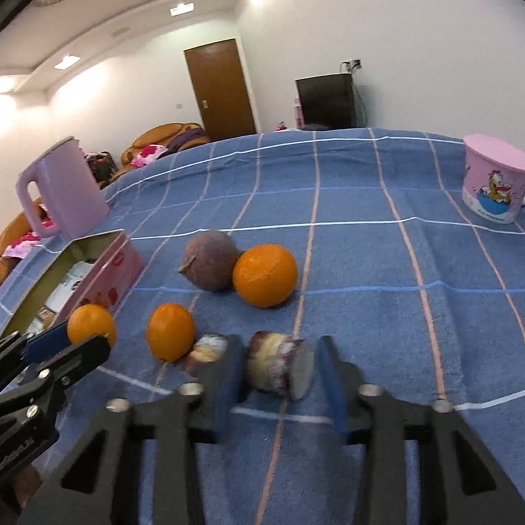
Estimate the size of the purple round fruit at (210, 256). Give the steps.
Real size ≈ 4.5 cm
Edges: (200, 288), (219, 231)
Size in the image = sqrt((219 - 200)^2 + (288 - 231)^2) = 60 px
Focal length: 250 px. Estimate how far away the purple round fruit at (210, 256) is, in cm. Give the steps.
Distance = focal length * real size / size in the image = 250 * 4.5 / 60 = 18.8 cm
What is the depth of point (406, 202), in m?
0.250
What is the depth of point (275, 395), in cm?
13.0
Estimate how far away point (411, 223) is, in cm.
21.1
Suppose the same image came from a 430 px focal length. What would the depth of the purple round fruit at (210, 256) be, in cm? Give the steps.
Distance = focal length * real size / size in the image = 430 * 4.5 / 60 = 32.2 cm
